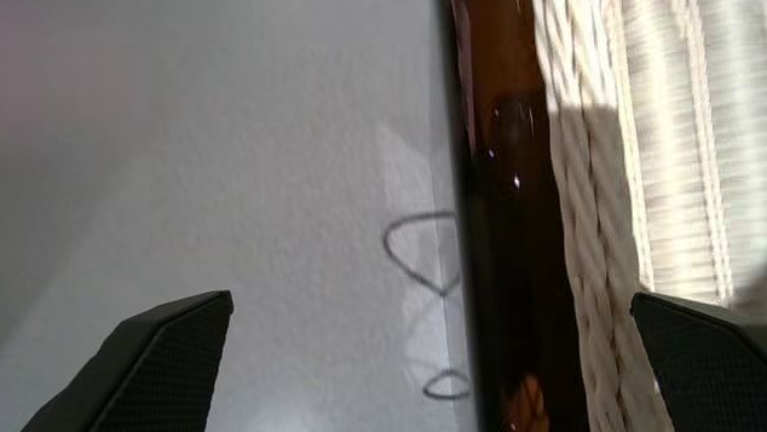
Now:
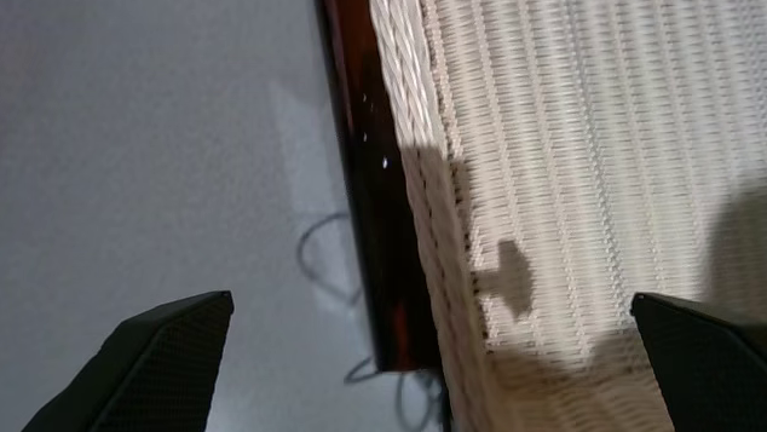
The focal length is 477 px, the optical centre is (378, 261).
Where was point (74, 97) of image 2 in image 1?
[181, 135]
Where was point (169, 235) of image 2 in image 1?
[260, 286]
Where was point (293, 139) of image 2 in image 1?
[399, 191]
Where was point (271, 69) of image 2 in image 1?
[381, 112]
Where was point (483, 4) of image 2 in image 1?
[713, 87]
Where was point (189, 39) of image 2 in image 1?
[297, 77]
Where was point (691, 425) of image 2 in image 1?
on the gripper
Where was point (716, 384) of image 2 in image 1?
on the gripper
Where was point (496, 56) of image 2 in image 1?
[729, 172]
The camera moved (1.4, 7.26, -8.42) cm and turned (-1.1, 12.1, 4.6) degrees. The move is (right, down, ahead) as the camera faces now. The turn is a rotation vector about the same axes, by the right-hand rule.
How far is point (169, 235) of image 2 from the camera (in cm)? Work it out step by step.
In image 1: (260, 286)
Lens distortion: small
Corrected for the turn = (260, 286) rotated by (1.1, -12.1, -4.6) degrees = (148, 293)
Shift in y = 293 − 235 = 58 px
Pixels from centre = 293 − 261 = 32 px
Depth = (focal length × move down − pixels from centre × move ahead) ÷ shift = (477 × 7.26 − 32 × (-8.42)) ÷ 58 = (3463.02 − (-269.44)) ÷ 58 = 3732.46 ÷ 58 = 64.4 cm
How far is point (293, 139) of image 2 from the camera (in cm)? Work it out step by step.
In image 1: (399, 191)
Lens distortion: small
Corrected for the turn = (399, 191) rotated by (1.1, -12.1, -4.6) degrees = (291, 183)
Shift in y = 183 − 139 = 44 px
Pixels from centre = 183 − 261 = -78 px
Depth = (focal length × move down − pixels from centre × move ahead) ÷ shift = (477 × 7.26 − (-78) × (-8.42)) ÷ 44 = (3463.02 − 656.76) ÷ 44 = 2806.26 ÷ 44 = 63.8 cm
